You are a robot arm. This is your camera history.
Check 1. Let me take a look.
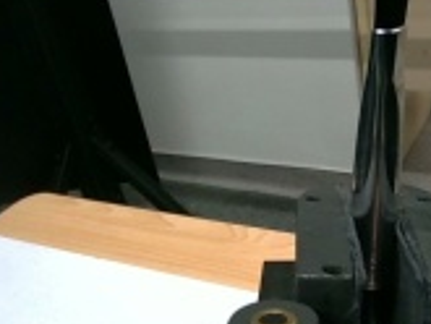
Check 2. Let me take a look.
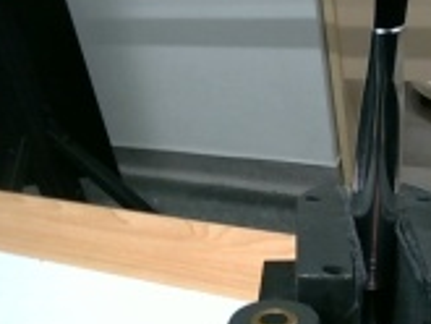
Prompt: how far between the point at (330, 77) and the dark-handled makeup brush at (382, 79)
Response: That's roughly 4.4 ft.

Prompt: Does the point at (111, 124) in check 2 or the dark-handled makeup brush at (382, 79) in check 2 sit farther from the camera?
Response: The point at (111, 124) in check 2 is further away.

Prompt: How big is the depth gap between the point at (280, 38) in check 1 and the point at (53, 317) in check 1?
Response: 3.4 ft more distance.

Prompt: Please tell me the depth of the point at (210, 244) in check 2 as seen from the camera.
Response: 1.5 ft, roughly.

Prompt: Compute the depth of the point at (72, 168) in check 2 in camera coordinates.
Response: Estimated at 5.5 ft.

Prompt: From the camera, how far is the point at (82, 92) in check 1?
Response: Estimated at 5.2 ft.

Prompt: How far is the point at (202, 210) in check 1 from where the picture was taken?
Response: I'd say 5.6 ft.

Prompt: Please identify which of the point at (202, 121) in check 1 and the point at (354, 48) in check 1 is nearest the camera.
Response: The point at (354, 48) in check 1.

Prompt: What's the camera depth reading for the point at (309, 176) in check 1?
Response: Looks like 5.3 ft.

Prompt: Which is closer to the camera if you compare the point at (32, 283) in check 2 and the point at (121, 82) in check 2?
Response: I'd say the point at (32, 283) in check 2.

